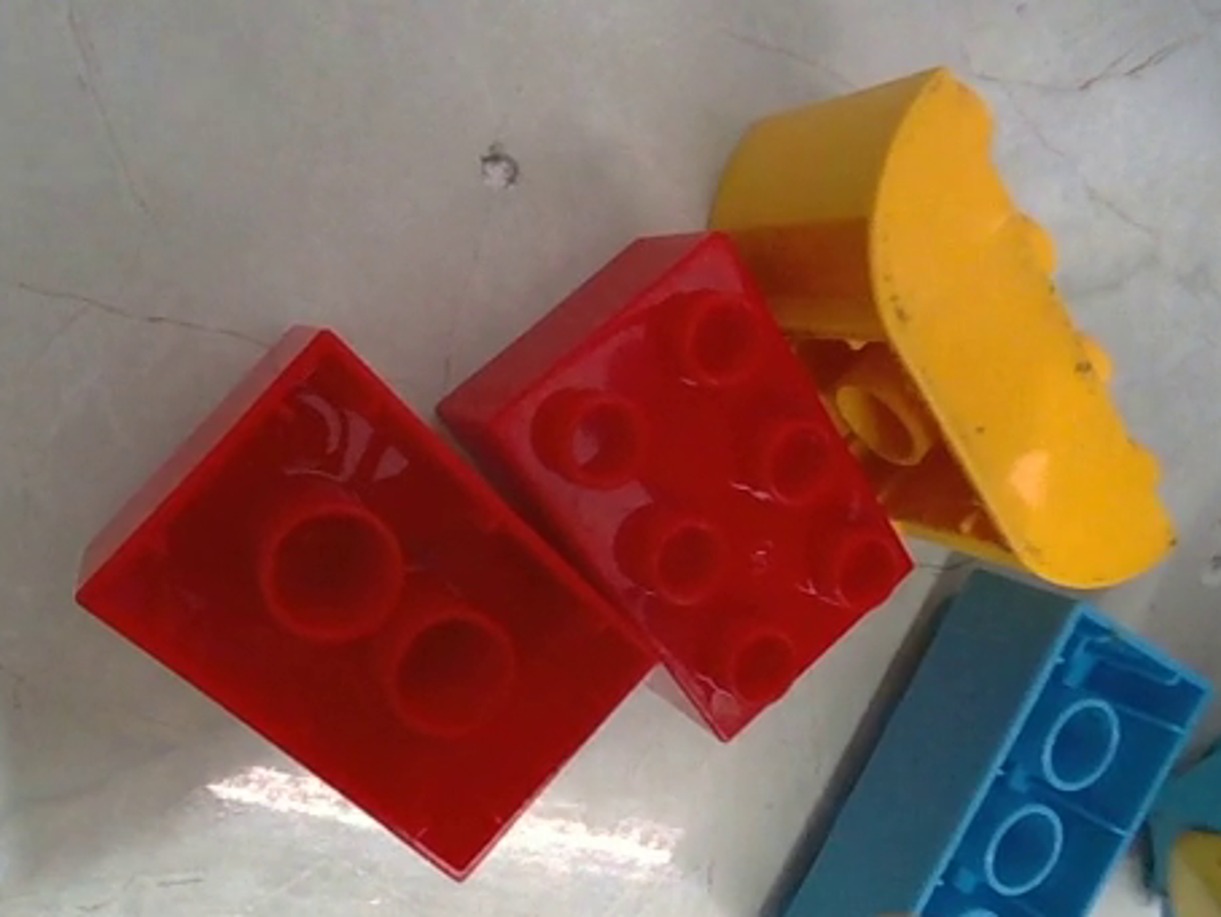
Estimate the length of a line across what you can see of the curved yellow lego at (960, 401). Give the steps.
Real size ≈ 5.7 cm
Endpoints: (817, 104), (1047, 579)
Apparent size = √((1047 − 817)² + (579 − 104)²) = 528 px
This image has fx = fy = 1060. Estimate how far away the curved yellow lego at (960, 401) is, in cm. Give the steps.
Distance from the camera = focal length × real size ÷ apparent size = 1060 × 5.7 ÷ 528 = 11.4 cm
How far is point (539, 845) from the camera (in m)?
0.139
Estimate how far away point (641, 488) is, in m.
0.110
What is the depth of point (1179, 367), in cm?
16.0
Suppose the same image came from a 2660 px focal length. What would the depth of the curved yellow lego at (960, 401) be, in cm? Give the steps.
Distance from the camera = focal length × real size ÷ apparent size = 2660 × 5.7 ÷ 528 = 28.7 cm
